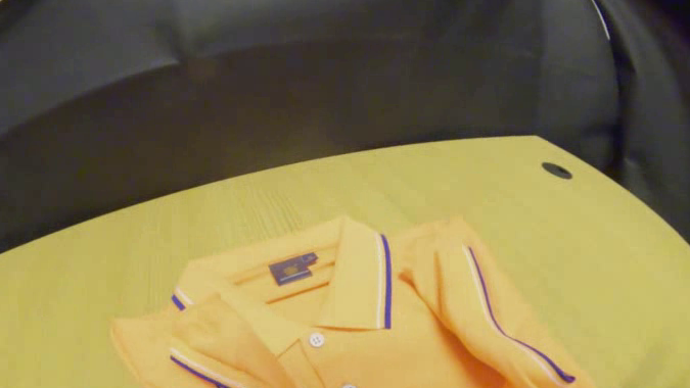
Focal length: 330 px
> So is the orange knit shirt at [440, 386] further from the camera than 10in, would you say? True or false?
false
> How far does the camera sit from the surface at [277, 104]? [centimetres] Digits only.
44.6
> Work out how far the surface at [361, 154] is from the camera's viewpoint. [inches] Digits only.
20.1
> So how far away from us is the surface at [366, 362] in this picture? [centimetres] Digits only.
18.3
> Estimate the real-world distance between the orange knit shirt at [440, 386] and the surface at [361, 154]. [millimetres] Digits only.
401
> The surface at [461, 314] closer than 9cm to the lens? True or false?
false
